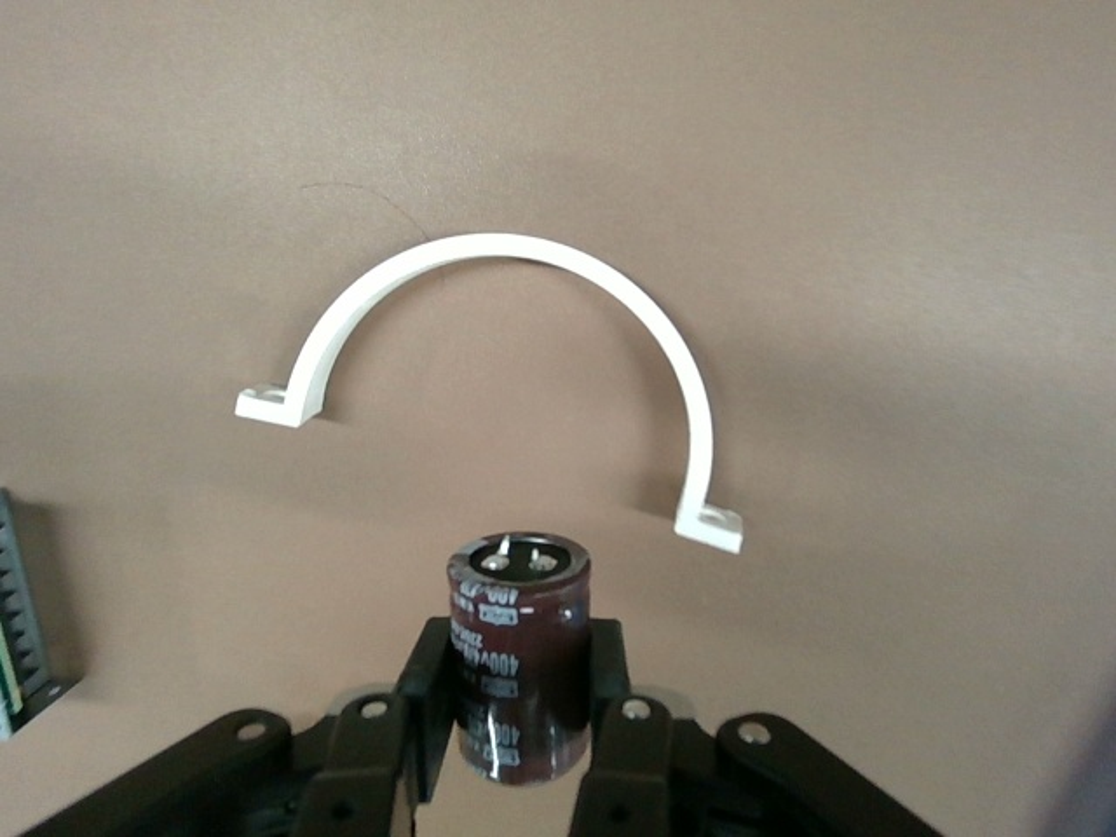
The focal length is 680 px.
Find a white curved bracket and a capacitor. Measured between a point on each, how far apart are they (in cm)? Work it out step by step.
White curved bracket: at (288, 405), depth ≈ 25.0 cm
Capacitor: at (517, 583), depth ≈ 13.2 cm
Difference across the image ≈ 10.1 cm
Depth difference = 25.0 - 13.2 = 11.8 cm
Straight-line distance = sqrt(difference across the image^2 + depth difference^2) = sqrt(10.1^2 + 11.8^2) = 15.5 cm
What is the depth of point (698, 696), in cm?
29.9
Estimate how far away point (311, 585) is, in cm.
29.5
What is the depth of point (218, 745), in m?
0.106
